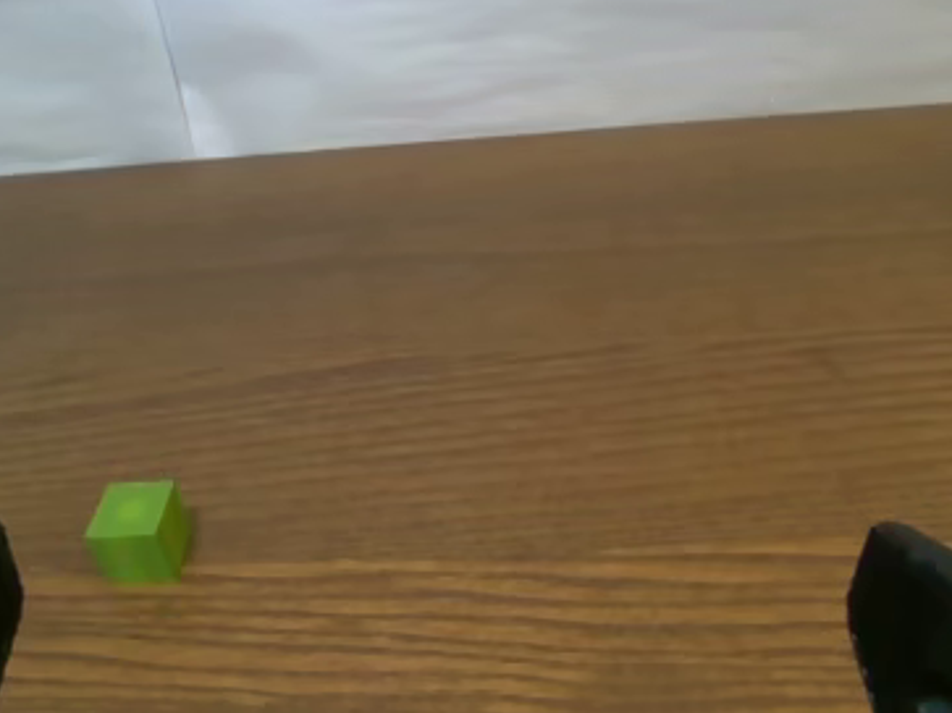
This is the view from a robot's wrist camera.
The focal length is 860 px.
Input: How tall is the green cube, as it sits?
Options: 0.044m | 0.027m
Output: 0.027m
